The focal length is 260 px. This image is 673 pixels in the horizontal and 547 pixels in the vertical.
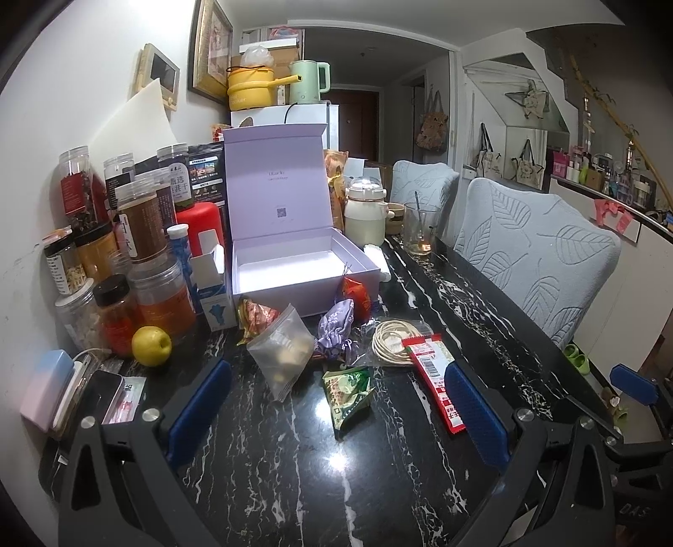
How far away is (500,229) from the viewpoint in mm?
522

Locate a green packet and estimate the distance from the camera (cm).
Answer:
[347, 394], 24.1 cm

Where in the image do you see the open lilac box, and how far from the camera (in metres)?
(290,261), 0.535 metres

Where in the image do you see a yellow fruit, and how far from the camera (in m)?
(152, 346), 0.252 m

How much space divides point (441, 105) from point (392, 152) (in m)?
1.585

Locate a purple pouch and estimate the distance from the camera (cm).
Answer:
(337, 328), 27.9 cm

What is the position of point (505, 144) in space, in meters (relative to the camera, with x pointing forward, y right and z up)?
(1.758, 1.586, 1.309)

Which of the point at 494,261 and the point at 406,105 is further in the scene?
the point at 406,105

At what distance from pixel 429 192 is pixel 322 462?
0.877 metres

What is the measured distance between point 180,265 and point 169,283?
3.0cm

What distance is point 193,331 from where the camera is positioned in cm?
33.3

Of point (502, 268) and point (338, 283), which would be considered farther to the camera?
point (502, 268)

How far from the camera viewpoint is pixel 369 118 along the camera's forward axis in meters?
3.398

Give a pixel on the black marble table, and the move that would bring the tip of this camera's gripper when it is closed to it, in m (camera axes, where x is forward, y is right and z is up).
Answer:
(295, 463), offset (0.058, -0.036, -0.124)

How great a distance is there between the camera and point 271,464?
186 millimetres

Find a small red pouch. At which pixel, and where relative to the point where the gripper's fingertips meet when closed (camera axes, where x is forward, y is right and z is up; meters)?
(356,293), offset (0.190, 0.026, 0.025)

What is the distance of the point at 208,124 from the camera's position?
86.4 centimetres

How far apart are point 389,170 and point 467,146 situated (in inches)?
45.32

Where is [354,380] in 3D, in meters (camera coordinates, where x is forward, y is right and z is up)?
(0.255, 0.020, -0.099)

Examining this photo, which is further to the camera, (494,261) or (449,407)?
(494,261)

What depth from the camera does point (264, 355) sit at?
0.789ft

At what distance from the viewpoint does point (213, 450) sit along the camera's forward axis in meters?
0.190

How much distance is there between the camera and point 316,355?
11.41 inches
